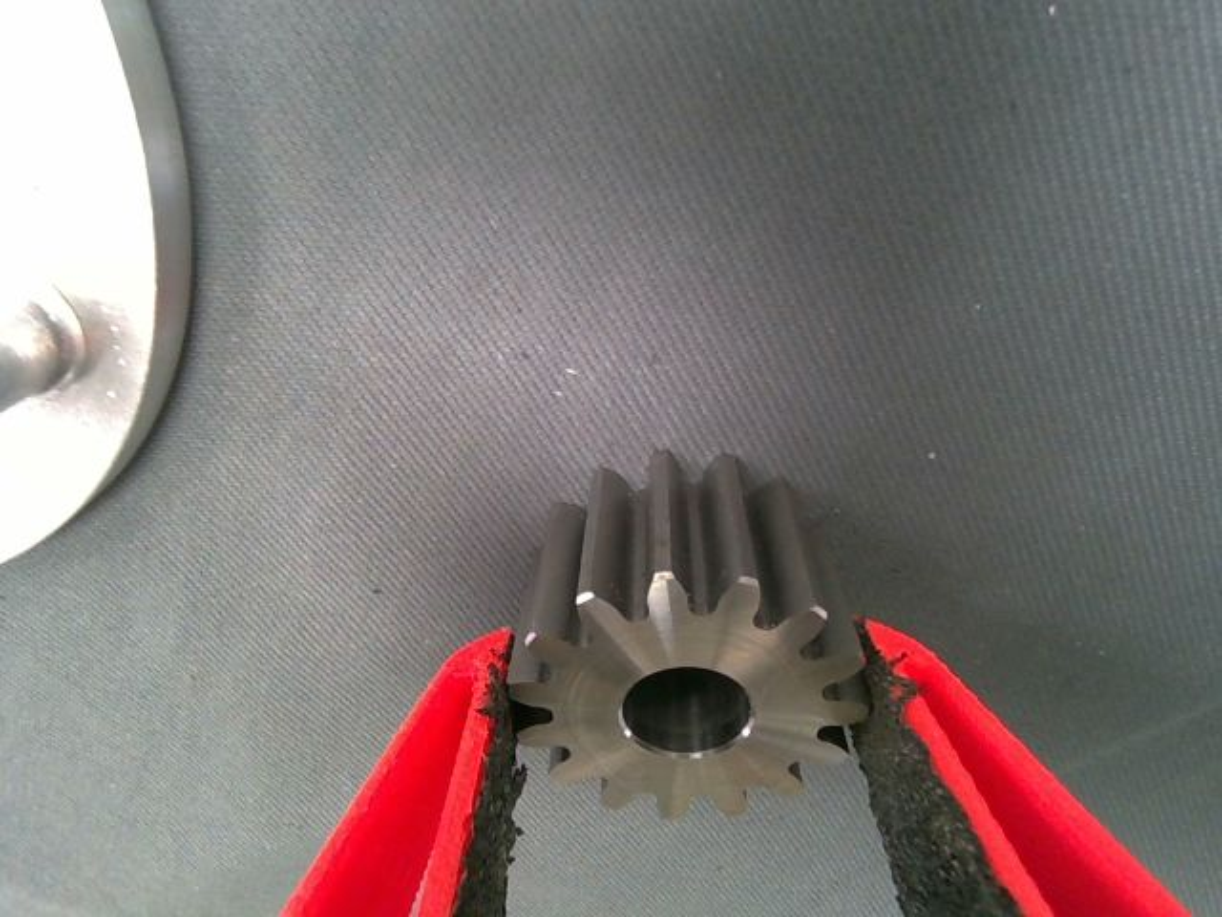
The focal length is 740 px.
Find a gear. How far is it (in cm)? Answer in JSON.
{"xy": [680, 682], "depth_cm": 9.3}
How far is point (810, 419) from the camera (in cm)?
9.2
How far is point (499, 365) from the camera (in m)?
0.091
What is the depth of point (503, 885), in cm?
7.7
